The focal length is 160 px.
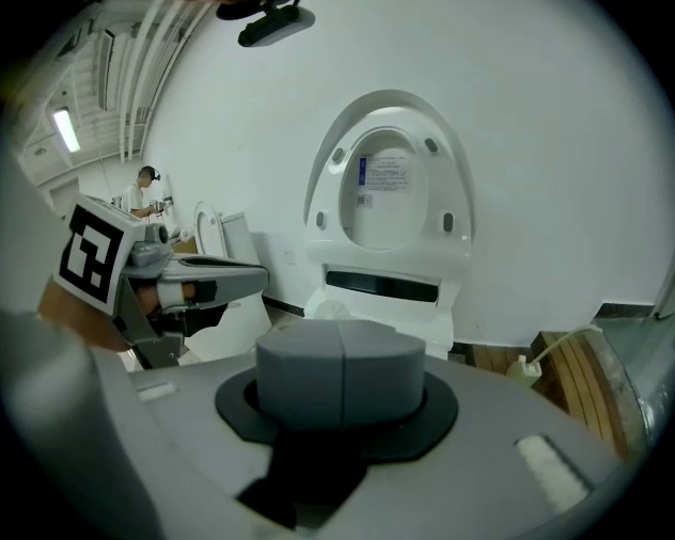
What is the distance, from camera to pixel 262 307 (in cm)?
87.8

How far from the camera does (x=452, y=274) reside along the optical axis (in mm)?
293

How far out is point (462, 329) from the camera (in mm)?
578

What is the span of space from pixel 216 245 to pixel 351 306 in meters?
0.658

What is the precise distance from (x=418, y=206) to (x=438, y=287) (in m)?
0.200

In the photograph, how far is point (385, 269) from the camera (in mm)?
363

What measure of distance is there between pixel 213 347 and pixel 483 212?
48.15 inches

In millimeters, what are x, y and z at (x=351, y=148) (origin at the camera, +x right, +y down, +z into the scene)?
(36, -302, 342)

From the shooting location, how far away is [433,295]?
1.112 ft

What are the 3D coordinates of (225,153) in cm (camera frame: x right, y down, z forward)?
(-60.8, -63.1, 64.8)

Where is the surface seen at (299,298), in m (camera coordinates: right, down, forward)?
(-0.227, 0.170, 0.944)

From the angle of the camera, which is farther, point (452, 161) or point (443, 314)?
point (443, 314)

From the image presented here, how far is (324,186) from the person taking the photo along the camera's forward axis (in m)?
0.384

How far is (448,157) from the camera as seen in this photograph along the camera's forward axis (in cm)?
25.1

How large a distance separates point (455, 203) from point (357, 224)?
0.251 metres

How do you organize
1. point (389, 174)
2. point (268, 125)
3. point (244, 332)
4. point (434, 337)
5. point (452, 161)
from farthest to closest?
point (244, 332)
point (268, 125)
point (389, 174)
point (434, 337)
point (452, 161)

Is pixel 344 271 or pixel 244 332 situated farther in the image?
pixel 244 332

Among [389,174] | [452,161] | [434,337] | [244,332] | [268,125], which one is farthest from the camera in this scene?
[244,332]

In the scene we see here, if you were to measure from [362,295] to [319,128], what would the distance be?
0.559m

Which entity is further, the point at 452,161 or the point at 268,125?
the point at 268,125

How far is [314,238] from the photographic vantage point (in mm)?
410

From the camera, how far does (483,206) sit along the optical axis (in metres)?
0.354

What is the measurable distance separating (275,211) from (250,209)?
18.8 centimetres
